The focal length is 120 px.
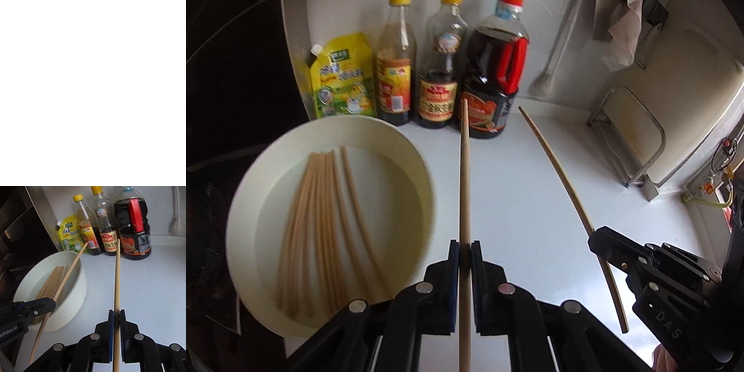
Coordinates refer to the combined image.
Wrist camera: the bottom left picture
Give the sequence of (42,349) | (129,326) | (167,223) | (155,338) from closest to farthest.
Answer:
(129,326) < (155,338) < (42,349) < (167,223)

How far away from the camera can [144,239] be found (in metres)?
0.304

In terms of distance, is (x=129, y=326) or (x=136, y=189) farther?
(x=136, y=189)

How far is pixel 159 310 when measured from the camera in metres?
0.228

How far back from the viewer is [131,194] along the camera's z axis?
23.7cm

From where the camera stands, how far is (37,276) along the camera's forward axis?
0.457 meters

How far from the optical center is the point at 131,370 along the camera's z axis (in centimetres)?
16.7

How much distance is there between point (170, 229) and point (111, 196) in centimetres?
23.8

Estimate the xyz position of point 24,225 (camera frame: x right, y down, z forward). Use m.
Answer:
(-0.328, -0.248, 0.438)

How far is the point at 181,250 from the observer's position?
32.0 centimetres

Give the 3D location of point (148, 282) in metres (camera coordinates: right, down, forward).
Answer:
(0.148, 0.007, 0.292)

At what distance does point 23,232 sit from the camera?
47.5cm

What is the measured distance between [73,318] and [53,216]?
17.11 inches

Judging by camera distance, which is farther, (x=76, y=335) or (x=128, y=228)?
(x=128, y=228)

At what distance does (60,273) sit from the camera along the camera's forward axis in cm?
41.5

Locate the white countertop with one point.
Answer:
(172,300)

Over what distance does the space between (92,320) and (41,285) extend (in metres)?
0.264

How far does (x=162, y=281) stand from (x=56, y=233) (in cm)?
46.4
